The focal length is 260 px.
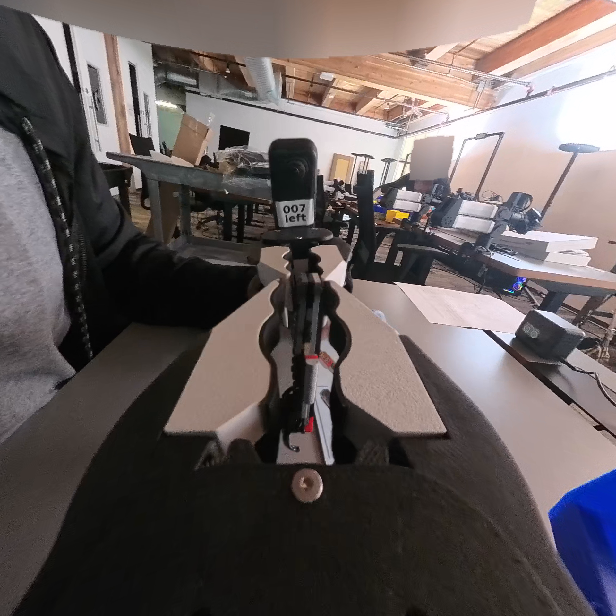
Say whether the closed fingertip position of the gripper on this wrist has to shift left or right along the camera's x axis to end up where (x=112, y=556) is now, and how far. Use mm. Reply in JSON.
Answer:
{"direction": "left", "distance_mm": 30}

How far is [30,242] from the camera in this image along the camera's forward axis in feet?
0.630

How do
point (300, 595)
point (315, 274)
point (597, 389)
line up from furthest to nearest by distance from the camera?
point (597, 389), point (315, 274), point (300, 595)

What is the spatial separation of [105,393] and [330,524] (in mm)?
279

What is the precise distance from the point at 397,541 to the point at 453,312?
1.906ft

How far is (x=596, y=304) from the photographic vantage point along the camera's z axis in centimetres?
232.9

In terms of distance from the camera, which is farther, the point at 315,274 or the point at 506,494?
the point at 315,274

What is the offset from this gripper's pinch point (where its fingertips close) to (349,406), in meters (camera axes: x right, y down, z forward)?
(0.013, 0.042, -0.082)

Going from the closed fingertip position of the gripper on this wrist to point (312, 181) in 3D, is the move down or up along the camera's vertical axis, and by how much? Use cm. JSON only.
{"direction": "up", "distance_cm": 10.8}

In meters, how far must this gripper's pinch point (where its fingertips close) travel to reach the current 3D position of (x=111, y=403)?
0.219

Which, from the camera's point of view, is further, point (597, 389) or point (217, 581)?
point (597, 389)

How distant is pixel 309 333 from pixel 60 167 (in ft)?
0.862

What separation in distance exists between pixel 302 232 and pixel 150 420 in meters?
0.228

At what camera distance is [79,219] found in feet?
0.882

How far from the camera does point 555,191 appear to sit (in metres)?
3.443

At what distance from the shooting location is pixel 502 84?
14.793 feet

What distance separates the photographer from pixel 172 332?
337mm

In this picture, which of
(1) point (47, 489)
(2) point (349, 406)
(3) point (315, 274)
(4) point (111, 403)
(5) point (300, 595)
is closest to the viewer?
(5) point (300, 595)

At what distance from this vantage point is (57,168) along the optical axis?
221 mm

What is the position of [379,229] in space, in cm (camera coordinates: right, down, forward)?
(47.5, -52.7, 172.8)

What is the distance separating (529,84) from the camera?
161.82 inches

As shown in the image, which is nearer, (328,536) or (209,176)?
(328,536)

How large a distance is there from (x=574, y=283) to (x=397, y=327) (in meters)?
1.111

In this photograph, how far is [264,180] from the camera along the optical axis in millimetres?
1604

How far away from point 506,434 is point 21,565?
0.394 meters

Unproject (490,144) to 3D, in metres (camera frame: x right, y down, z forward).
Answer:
(2.751, -2.461, 3.898)

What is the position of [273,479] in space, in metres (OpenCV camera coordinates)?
(-0.007, 0.034, 0.051)
